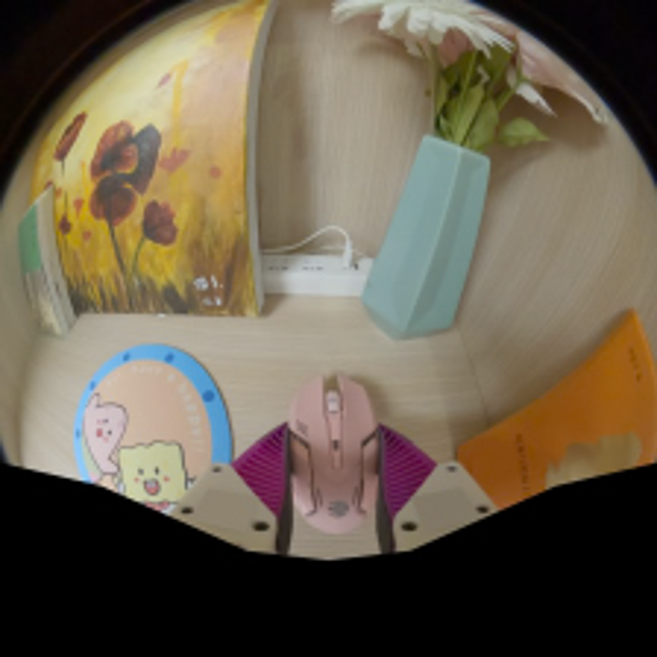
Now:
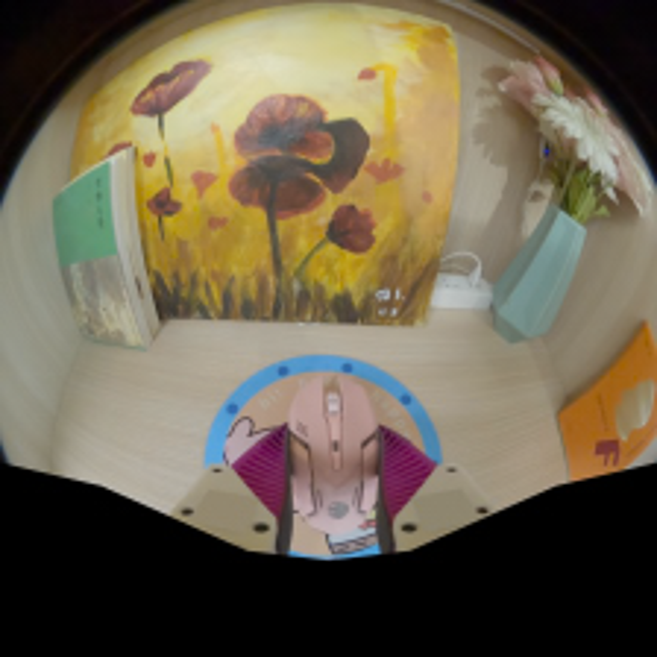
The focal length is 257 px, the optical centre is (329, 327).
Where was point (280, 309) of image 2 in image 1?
[132, 302]
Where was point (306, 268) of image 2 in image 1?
[138, 264]
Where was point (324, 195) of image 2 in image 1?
[135, 198]
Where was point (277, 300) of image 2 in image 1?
[128, 294]
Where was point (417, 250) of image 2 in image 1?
[219, 232]
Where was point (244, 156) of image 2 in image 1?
[94, 181]
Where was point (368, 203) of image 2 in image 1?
[165, 196]
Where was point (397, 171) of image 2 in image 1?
[183, 157]
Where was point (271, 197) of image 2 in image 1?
[108, 210]
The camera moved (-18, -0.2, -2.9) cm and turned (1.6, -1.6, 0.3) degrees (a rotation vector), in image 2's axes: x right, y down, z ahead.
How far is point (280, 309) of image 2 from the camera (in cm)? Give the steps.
In image 1: (132, 302)
Lens distortion: too large to triangulate
Estimated depth ≈ 28.2 cm
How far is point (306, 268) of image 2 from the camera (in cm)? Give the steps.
In image 1: (138, 264)
Lens distortion: too large to triangulate
Estimated depth ≈ 25.1 cm
